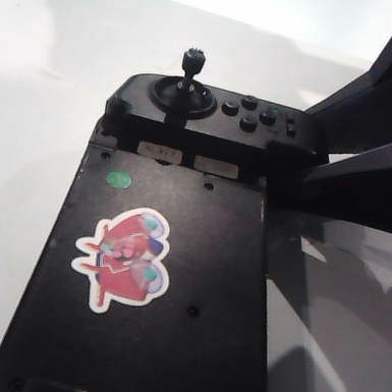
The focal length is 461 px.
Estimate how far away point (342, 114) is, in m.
0.229
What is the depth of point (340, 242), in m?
0.231
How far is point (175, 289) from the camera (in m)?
0.155
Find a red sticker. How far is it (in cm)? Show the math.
Location: (124, 257)
Endpoints: (74, 268), (167, 252)
Apparent size = √((167 − 74)² + (268 − 252)²) = 94 px
Physical size ≈ 3.4 cm
Distance = focal length × physical size ÷ apparent size = 461 × 3.4 ÷ 94 = 16.7 cm
